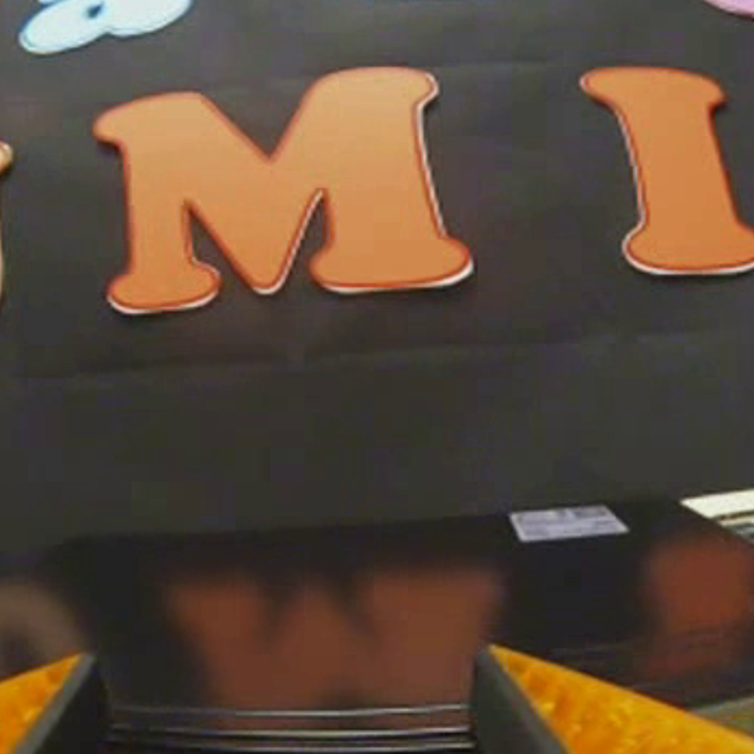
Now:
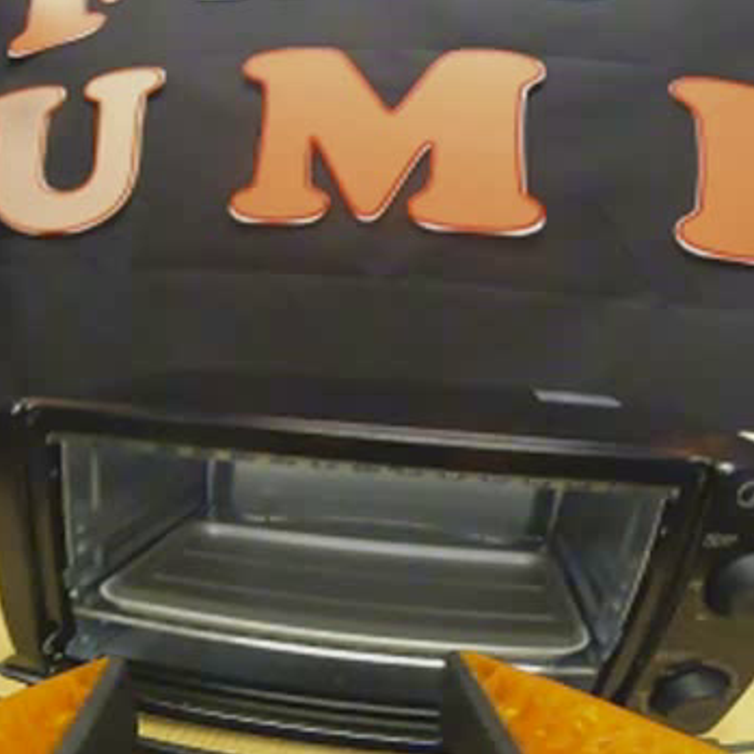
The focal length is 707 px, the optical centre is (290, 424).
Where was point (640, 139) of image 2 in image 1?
[560, 148]
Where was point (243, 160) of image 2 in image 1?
[114, 240]
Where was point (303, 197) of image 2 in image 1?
[189, 275]
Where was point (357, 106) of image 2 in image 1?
[230, 158]
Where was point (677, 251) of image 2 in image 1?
[630, 273]
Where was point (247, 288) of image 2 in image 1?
[154, 388]
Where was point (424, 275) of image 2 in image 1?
[348, 347]
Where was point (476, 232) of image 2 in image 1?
[396, 288]
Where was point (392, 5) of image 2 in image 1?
[251, 32]
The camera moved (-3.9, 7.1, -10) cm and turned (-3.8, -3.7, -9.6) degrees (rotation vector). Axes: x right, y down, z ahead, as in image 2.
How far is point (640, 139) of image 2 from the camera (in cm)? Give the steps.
Match in image 1: (560, 148)
Lens distortion: too large to triangulate
Estimated depth ≈ 67.7 cm
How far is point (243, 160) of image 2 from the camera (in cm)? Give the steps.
Match in image 1: (114, 240)
Lens distortion: too large to triangulate
Estimated depth ≈ 80.8 cm
